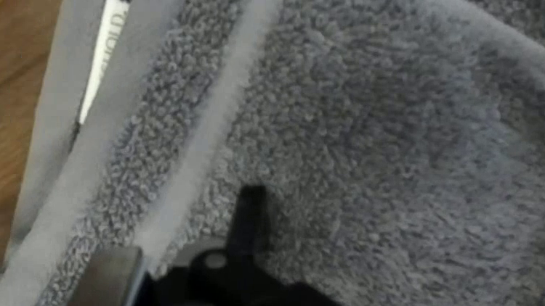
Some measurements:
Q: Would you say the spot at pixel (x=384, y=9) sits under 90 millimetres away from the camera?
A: No.
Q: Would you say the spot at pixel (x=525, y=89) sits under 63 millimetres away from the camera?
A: No.
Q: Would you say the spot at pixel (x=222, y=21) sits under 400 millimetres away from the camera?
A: Yes.
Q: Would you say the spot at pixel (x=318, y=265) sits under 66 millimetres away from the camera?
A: No.
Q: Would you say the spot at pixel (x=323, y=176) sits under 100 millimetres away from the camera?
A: No.
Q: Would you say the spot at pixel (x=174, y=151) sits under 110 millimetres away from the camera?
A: No.
